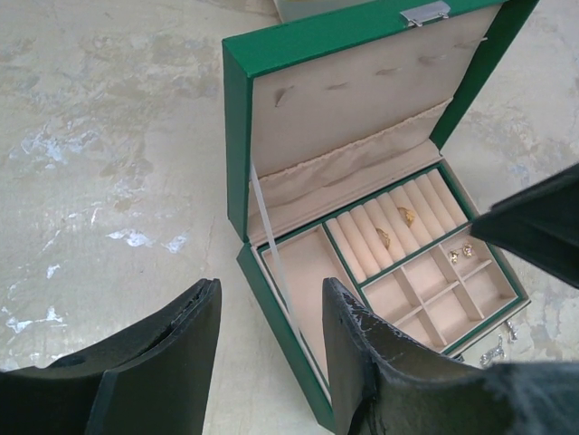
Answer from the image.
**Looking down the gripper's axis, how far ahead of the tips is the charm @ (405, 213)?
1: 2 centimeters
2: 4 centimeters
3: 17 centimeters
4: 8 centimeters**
3

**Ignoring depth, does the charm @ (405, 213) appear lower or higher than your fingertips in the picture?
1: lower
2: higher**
2

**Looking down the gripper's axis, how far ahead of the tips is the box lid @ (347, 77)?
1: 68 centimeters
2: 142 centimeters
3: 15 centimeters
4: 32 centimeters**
3

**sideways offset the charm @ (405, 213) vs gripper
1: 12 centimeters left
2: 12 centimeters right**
2

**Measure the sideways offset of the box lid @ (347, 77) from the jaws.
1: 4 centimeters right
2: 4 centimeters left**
1

